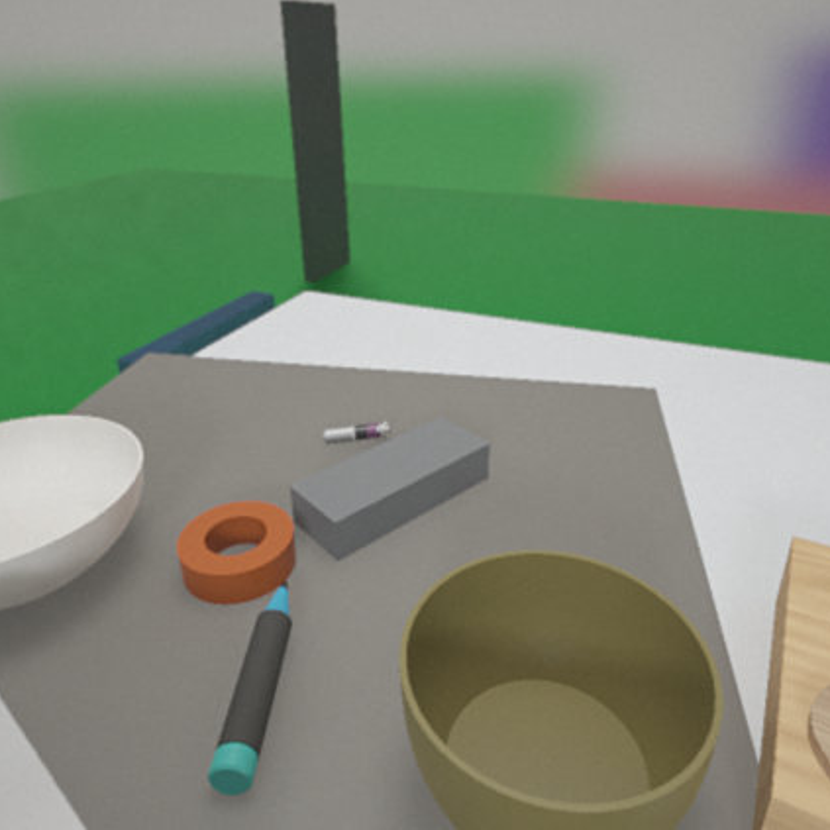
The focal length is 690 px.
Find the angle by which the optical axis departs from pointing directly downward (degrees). 61°
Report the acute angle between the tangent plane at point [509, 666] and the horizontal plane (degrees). 60°
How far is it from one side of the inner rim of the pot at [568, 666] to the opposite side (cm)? 10 centimetres
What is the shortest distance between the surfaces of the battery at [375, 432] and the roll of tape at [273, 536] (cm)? 9 centimetres
